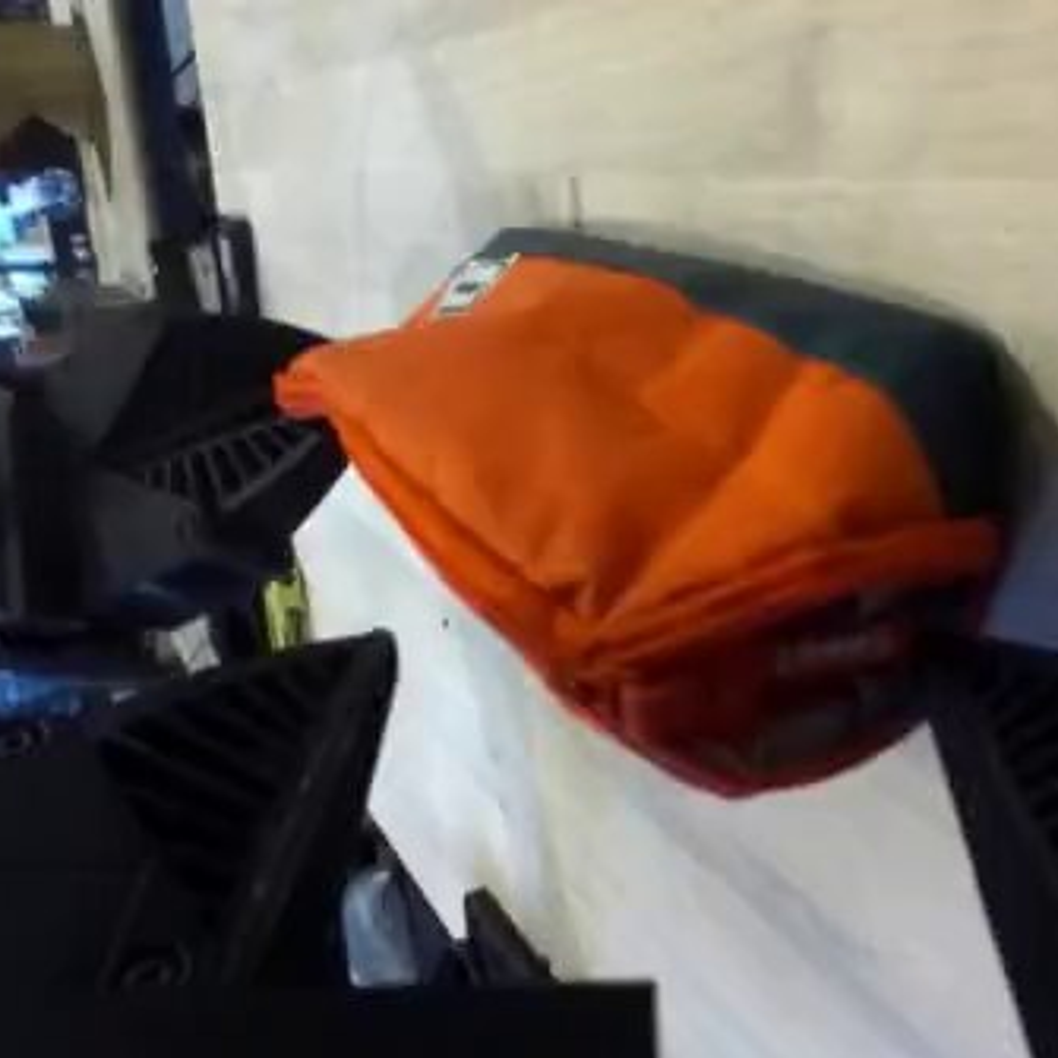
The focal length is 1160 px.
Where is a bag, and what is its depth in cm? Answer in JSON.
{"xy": [677, 443], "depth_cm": 21.5}
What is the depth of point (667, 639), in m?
0.188
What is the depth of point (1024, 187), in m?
0.200
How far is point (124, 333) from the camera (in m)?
0.348
